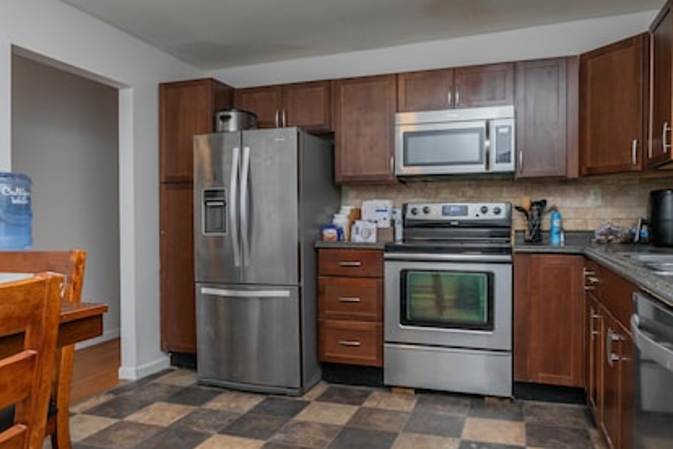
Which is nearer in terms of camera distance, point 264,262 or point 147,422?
point 147,422

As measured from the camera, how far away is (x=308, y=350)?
3.18 metres

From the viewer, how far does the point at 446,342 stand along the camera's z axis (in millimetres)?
2989

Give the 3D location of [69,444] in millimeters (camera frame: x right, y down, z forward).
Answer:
(-784, 646, 1406)

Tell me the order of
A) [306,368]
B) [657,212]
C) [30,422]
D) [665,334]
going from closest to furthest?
[30,422] < [665,334] < [657,212] < [306,368]

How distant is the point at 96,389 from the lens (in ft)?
10.4

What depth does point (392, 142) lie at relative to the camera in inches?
133

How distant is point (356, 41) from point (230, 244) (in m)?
1.81

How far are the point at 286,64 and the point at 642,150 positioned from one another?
271 cm

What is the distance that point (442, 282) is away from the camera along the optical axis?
2.99 metres

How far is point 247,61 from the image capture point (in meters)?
4.07

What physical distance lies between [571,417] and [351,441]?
1.27 meters

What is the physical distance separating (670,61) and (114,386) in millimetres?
3699

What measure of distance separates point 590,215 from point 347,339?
1878 millimetres

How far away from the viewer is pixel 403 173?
131 inches

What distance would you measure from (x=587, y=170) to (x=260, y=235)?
83.0 inches

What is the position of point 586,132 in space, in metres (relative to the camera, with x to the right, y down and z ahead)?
(1.56, -0.57, 3.00)

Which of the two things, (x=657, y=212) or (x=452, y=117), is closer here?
(x=657, y=212)

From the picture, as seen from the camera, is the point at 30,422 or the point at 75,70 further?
the point at 75,70

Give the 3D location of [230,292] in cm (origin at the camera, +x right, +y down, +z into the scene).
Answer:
(-71, 45, 321)

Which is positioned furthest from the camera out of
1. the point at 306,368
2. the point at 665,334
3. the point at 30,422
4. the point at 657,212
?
the point at 306,368

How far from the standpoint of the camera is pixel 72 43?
300 centimetres

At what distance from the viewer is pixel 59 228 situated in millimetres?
4016
